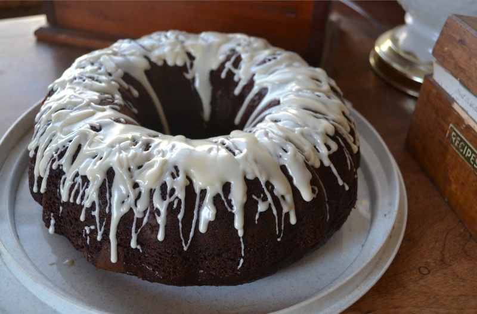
the chocolate bundt cake at (195, 157) distance from the brass lamp base at (397, 64)	0.363 m
the chocolate bundt cake at (195, 157) width estimate	0.235 m
the chocolate bundt cake at (195, 157) depth	0.505 m
